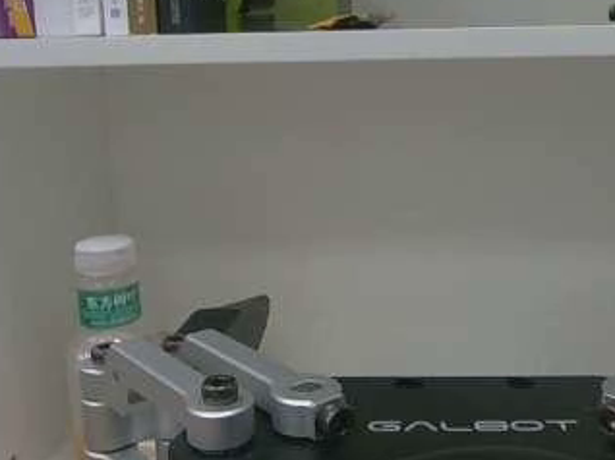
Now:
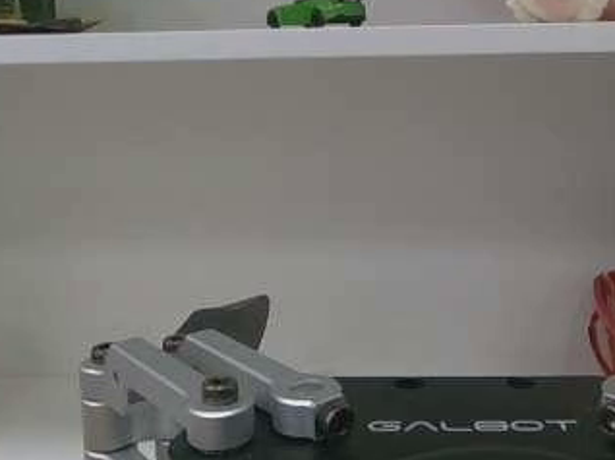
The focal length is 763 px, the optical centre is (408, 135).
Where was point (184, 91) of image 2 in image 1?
[447, 90]
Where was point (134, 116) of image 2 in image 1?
[392, 116]
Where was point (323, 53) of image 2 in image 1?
out of view
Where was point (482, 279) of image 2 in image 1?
out of view
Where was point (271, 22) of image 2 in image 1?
out of view
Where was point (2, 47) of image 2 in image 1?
[387, 42]
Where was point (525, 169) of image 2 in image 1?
out of view
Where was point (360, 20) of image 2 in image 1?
out of view
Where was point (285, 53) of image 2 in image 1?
out of view
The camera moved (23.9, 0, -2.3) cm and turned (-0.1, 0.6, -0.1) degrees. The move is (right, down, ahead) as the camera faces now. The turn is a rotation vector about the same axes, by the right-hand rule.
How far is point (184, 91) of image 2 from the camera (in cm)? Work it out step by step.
Same point in image 1: (447, 90)
Lens distortion: small
Corrected for the turn = (447, 90) rotated by (0.1, -0.6, 0.1) degrees = (439, 89)
Disparity in x = 439 - 184 = 255 px
Pixels from centre = 439 - 408 = 31 px
Depth = (focal length * move right - pixels from centre * move ahead) / disparity = (763 * 23.9 - 31 * (-2.3)) / 255 = (18235.7 - (-71.3)) / 255 = 18307 / 255 = 71.8 cm
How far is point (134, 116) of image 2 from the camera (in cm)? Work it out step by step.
Same point in image 1: (392, 116)
Lens distortion: small
Corrected for the turn = (392, 116) rotated by (0.1, -0.6, 0.1) degrees = (384, 115)
Disparity in x = 384 - 134 = 250 px
Pixels from centre = 384 - 408 = -24 px
Depth = (focal length * move right - pixels from centre * move ahead) / disparity = (763 * 23.9 - (-24) * (-2.3)) / 250 = (18235.7 - 55.2) / 250 = 18180.5 / 250 = 72.7 cm
